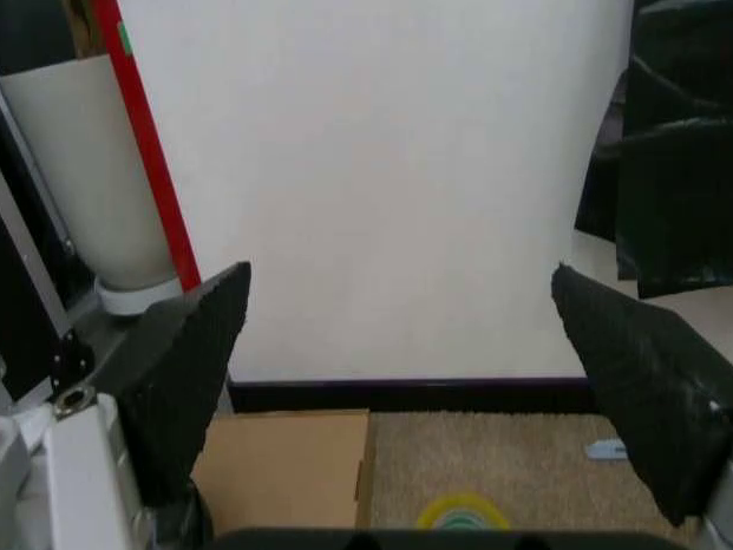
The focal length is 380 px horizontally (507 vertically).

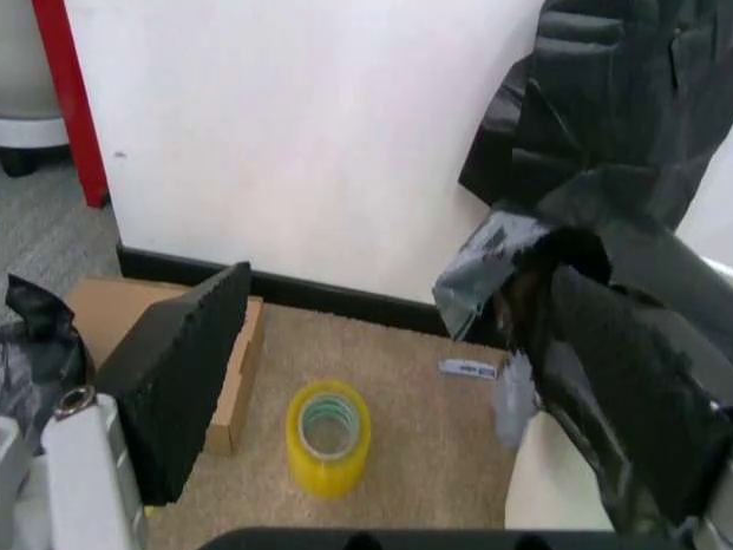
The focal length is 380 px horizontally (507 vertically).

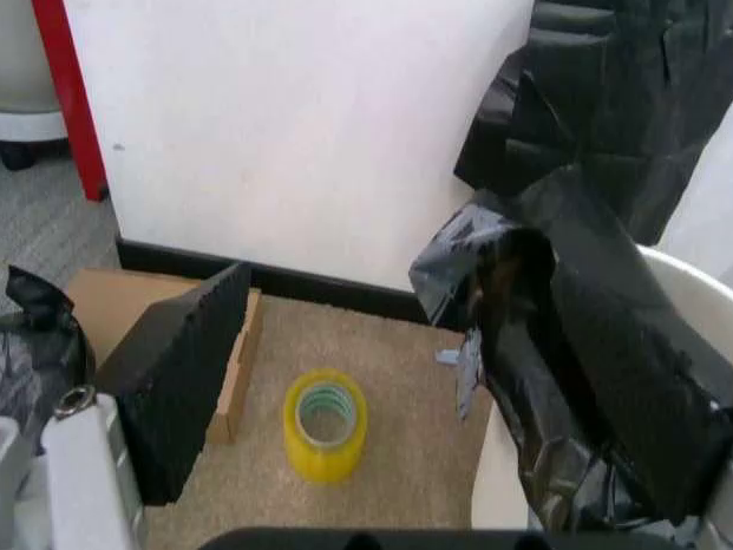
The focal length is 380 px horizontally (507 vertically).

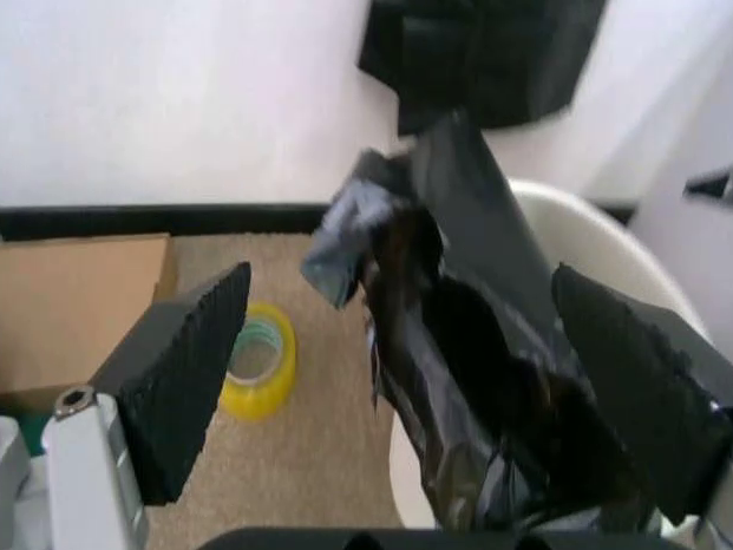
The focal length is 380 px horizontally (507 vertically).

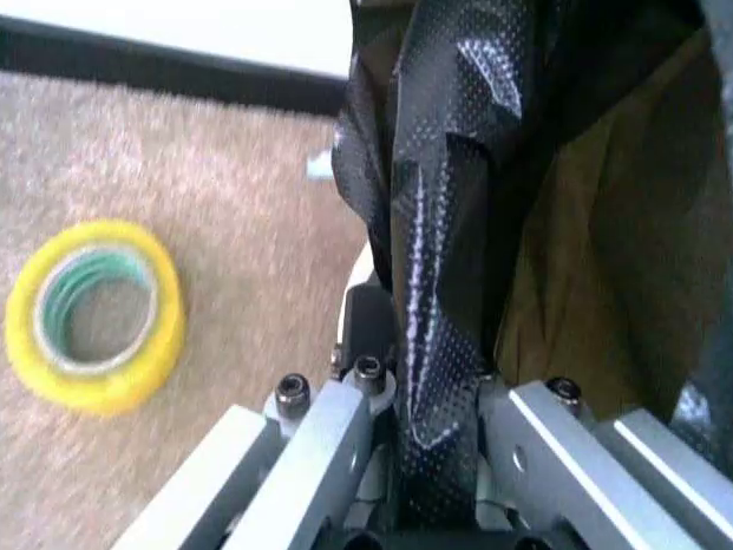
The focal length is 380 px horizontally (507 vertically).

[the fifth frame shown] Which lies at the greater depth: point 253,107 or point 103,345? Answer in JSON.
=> {"result": "point 253,107"}
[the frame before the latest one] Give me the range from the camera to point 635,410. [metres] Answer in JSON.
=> {"result_m": 0.088}
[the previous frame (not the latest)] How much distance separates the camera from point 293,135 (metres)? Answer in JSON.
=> {"result_m": 0.582}
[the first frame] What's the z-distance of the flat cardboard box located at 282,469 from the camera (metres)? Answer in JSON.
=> {"result_m": 0.539}
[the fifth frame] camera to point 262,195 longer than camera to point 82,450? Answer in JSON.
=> {"result": true}
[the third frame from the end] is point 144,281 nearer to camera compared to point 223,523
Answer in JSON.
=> {"result": false}
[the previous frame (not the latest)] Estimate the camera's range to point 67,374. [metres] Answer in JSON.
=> {"result_m": 0.462}
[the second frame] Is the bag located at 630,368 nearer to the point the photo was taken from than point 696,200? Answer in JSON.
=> {"result": true}
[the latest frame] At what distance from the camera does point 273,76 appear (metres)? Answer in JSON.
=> {"result_m": 0.424}
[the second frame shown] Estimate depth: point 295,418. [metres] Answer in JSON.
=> {"result_m": 0.536}
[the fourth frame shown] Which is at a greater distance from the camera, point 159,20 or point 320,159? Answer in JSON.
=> {"result": "point 320,159"}
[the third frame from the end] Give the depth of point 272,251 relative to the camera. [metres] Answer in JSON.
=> {"result_m": 0.680}
